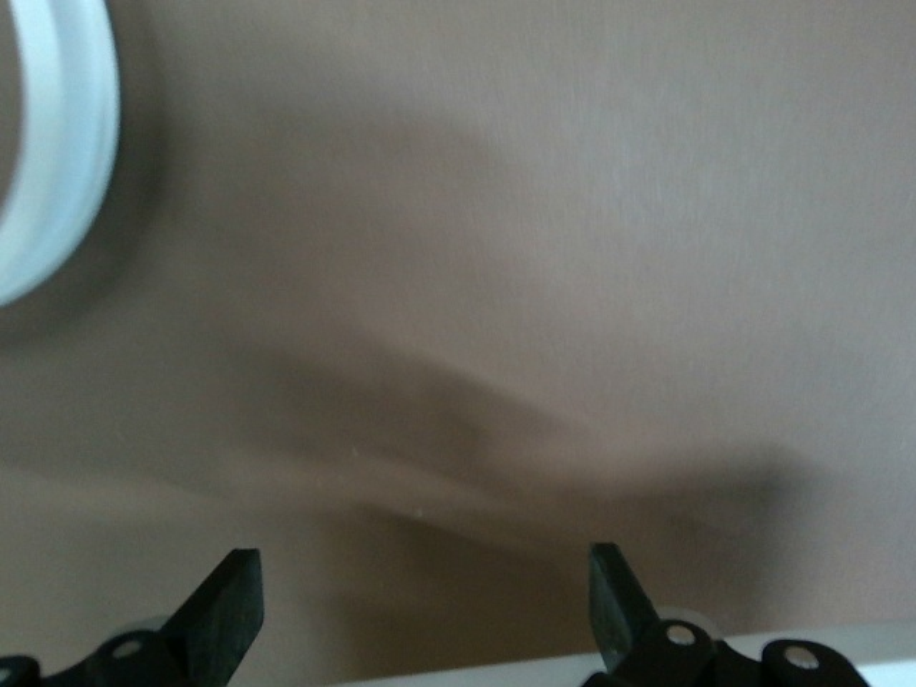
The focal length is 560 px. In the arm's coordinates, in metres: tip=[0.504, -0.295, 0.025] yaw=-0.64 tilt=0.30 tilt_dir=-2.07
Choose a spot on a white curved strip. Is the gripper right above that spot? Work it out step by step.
White curved strip: at (72, 99)
Spot straight below the gripper: (428, 496)
Error right in the image: about -0.080 m
Error up in the image: about 0.127 m
Image right, in the arm's axes = (cos(yaw), sin(yaw)) = (cos(-0.64), sin(-0.64)) = (0.802, -0.597)
Image up, in the arm's axes = (-sin(yaw), cos(yaw)) = (0.597, 0.802)
Move = error right * image right + error up * image up = -0.080 * (0.802, -0.597) + 0.127 * (0.597, 0.802) = (0.012, 0.150) m
Goal = tip + move = (0.504, -0.295) + (0.012, 0.150) = (0.516, -0.145) m
Distance to move = sqrt(0.012^2 + 0.150^2) = 0.150 m
Lined up (within 0.02 m)? 0.150 >= 0.02, so no
